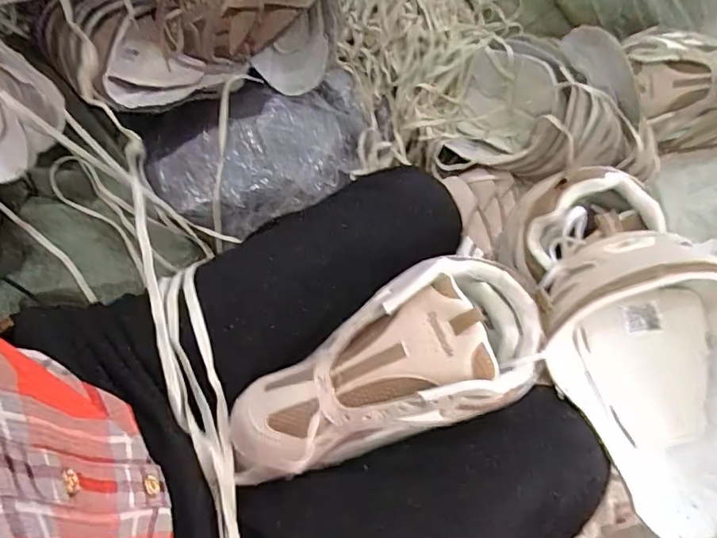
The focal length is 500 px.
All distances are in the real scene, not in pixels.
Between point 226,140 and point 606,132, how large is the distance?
544mm

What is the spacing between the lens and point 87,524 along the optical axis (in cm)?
23.2

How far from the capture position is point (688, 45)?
32.01 inches

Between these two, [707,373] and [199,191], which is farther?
[199,191]

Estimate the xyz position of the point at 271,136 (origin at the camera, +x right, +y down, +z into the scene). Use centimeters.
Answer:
(-12.6, -19.3, 73.4)

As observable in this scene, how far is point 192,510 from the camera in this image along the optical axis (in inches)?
14.01

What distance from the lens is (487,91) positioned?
2.691 feet

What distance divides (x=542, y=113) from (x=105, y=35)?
2.159 ft

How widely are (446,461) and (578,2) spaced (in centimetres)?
89.3

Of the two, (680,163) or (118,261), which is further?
(680,163)

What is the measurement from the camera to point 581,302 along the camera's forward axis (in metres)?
0.359

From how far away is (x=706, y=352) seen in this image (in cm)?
39.8

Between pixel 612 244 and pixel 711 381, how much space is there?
5.48 inches

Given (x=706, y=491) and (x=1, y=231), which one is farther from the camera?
(x=1, y=231)

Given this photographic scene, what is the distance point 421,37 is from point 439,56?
57 millimetres

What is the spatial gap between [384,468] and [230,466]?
117mm

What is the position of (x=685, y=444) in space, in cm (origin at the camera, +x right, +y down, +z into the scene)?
(27.0, 14.5, 41.7)

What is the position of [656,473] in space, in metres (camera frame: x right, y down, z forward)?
(0.247, 0.170, 0.419)

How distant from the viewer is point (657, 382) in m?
0.415

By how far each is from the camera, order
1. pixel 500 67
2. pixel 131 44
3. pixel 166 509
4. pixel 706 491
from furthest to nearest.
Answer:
pixel 500 67, pixel 131 44, pixel 706 491, pixel 166 509

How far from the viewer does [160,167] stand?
0.718 meters

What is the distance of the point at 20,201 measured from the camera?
646 millimetres

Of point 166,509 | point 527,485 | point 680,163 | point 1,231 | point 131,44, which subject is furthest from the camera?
point 680,163
